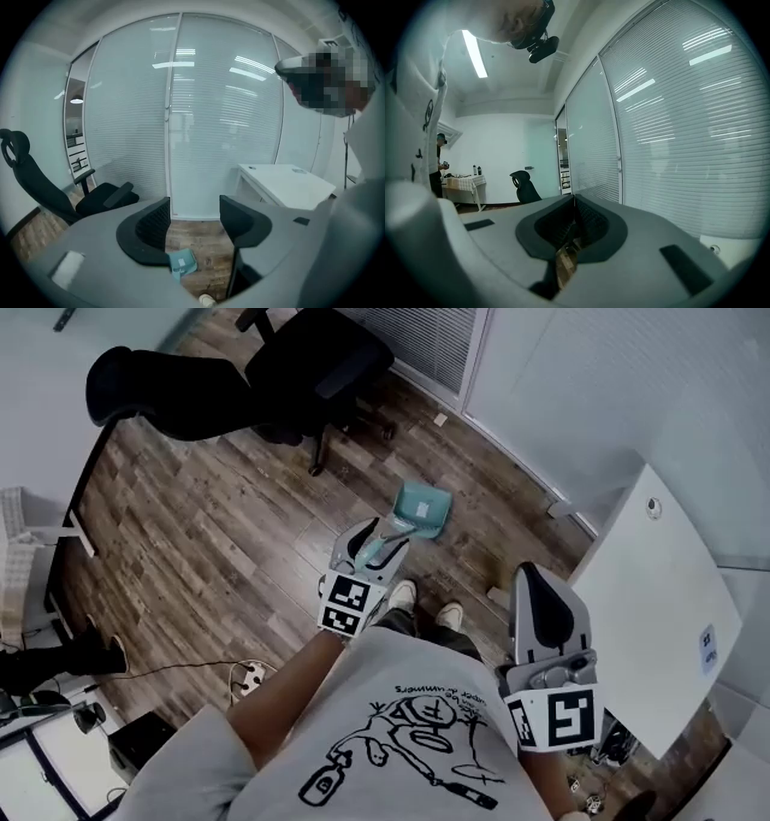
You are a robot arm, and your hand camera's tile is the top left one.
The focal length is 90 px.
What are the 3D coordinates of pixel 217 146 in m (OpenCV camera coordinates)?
(0.201, -0.059, 0.737)

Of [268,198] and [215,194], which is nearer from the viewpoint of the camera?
[268,198]

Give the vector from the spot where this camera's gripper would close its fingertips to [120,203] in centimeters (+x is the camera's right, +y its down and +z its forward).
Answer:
(-47.4, 26.6, 33.1)

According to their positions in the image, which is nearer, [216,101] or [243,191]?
[216,101]

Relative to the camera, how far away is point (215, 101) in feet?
2.104

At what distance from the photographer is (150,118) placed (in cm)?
66.1

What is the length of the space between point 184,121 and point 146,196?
2.843ft

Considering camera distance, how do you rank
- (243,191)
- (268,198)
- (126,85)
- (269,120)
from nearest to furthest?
1. (268,198)
2. (126,85)
3. (269,120)
4. (243,191)

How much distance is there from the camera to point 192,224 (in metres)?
0.901

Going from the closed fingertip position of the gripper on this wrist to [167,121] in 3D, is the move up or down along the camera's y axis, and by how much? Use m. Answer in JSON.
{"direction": "up", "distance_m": 0.305}

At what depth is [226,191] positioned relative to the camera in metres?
0.855

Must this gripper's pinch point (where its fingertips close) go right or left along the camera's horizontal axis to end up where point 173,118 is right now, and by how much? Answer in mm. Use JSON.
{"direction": "left", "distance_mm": 165}

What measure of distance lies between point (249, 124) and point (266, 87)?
41.9 cm

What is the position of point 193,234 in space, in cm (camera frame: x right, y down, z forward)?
(-0.4, 86.6, 77.3)

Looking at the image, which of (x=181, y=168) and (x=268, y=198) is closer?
(x=268, y=198)

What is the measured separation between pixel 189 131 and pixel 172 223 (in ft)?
3.393

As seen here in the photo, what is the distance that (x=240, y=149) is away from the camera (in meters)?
0.745

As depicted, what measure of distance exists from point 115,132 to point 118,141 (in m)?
0.087

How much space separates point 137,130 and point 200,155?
22.59 inches

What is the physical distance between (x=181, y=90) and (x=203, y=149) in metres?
0.502

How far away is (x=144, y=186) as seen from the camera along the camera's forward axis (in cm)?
83.7

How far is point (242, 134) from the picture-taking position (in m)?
0.708

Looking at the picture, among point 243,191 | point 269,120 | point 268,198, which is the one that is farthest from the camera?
point 243,191

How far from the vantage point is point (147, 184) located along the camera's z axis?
2.724 ft

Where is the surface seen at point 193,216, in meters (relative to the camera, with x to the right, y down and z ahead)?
(0.003, 0.744, 0.951)

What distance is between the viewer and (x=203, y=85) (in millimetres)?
603

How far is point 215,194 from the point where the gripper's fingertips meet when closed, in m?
0.866
